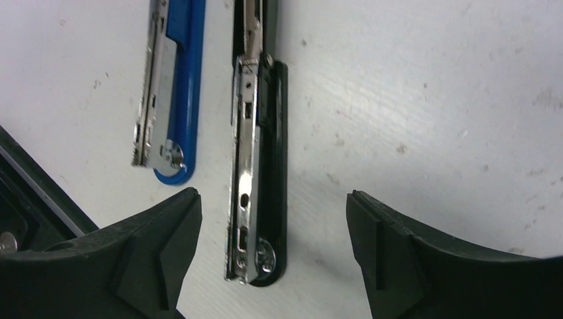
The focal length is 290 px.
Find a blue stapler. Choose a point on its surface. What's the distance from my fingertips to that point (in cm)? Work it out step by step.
Where the fingertips would meet: at (273, 194), depth ≈ 14.9 cm
Blue stapler: at (164, 137), depth ≈ 20.9 cm
Ahead = object depth − fingertip depth = 20.9 − 14.9 = 6.0 cm
Right of the fingertips ≈ -8.0 cm
Down from the fingertips ≈ -3.4 cm
Total distance = √(ahead² + right² + down²) = √(6.0² + (-8.0)² + (-3.4)²) = 10.6 cm
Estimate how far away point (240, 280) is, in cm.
17.5
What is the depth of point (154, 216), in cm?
10.1
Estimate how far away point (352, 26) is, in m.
0.183
